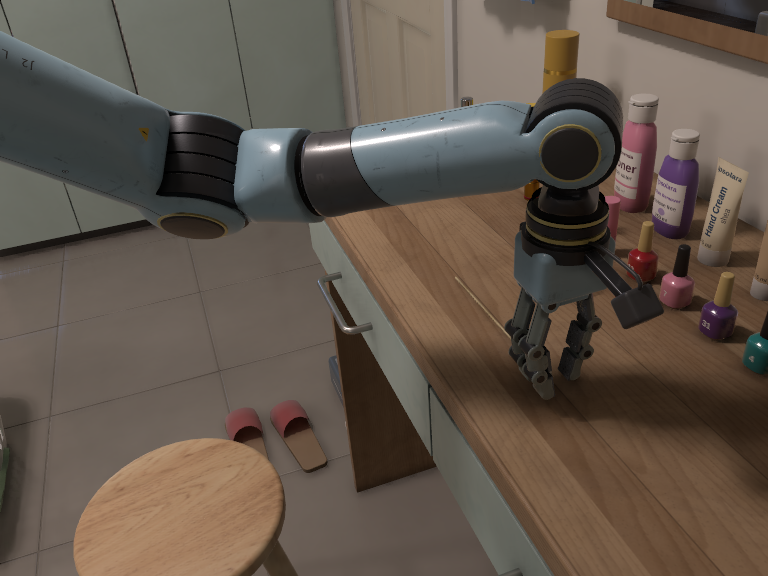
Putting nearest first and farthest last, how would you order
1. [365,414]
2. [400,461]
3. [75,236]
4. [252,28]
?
1. [365,414]
2. [400,461]
3. [252,28]
4. [75,236]

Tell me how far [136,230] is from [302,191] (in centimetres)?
236.7

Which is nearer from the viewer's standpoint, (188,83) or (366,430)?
(366,430)

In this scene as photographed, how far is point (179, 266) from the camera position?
2.475m

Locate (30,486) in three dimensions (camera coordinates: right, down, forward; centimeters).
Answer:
(-83.9, 47.1, 163.8)

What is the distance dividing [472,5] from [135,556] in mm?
1208

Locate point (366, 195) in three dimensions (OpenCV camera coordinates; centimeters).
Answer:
(-1.4, -7.4, 55.1)

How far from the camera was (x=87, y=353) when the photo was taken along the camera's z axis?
2071mm

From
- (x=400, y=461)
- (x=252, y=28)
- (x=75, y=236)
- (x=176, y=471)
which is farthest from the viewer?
(x=75, y=236)

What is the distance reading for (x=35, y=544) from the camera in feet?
4.906

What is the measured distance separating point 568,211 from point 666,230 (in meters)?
0.412

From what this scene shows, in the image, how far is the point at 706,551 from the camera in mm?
491

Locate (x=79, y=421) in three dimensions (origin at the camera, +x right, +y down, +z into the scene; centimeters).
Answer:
(-80.3, 35.2, 181.9)

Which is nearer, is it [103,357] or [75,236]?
[103,357]

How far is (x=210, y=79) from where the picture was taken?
240.7 cm

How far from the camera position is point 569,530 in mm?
514

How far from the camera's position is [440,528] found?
1455 mm

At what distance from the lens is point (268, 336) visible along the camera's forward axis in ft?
6.814

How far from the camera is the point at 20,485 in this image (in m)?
1.643

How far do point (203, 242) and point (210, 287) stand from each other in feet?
1.119

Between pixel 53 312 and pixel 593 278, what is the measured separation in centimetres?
213.6

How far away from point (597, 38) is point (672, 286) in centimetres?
53.2

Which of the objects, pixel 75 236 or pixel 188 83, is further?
pixel 75 236
